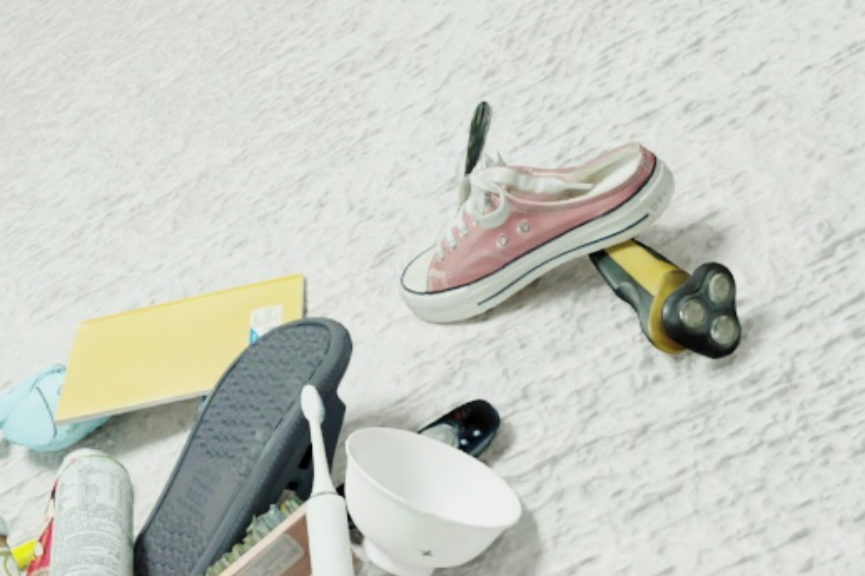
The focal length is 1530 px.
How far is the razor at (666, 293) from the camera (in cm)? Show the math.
Opposite edges: (589, 257), (736, 297)
Actual span across the view ≈ 10.2 cm
Apparent span = √((736 − 589)² + (297 − 257)²) = 152 px
Distance from the camera = focal length × actual span / apparent span = 1530 × 10.2 / 152 = 102.7 cm
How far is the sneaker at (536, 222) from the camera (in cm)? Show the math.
Opposite edges: (402, 297), (665, 164)
Actual span across the view ≈ 21.1 cm
Apparent span = √((665 − 402)² + (297 − 164)²) = 295 px
Distance from the camera = focal length × actual span / apparent span = 1530 × 21.1 / 295 = 109.4 cm
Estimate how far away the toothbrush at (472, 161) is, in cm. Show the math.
Opposite edges: (485, 100), (460, 208)
Actual span across the view ≈ 9.2 cm
Apparent span = √((485 − 460)² + (208 − 100)²) = 111 px
Distance from the camera = focal length × actual span / apparent span = 1530 × 9.2 / 111 = 126.8 cm
